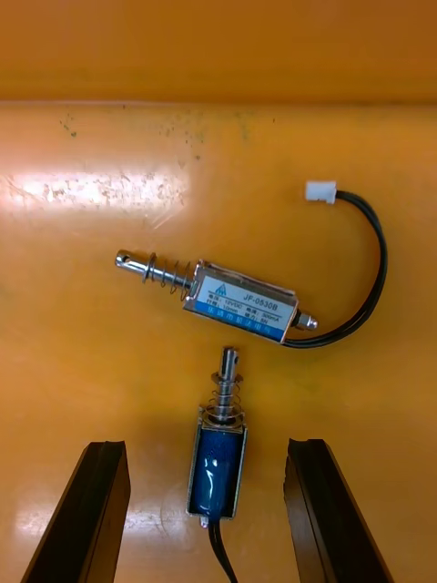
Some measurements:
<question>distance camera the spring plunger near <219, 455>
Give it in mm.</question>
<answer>About 106 mm.</answer>
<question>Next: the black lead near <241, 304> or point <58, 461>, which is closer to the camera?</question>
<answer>The black lead near <241, 304>.</answer>
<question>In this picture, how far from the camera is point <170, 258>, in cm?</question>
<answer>About 11.2 cm.</answer>
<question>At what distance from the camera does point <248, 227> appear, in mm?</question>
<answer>About 111 mm.</answer>
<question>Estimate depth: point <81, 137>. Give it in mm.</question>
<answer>About 109 mm.</answer>
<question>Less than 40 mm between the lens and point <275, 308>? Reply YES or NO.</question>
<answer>NO.</answer>
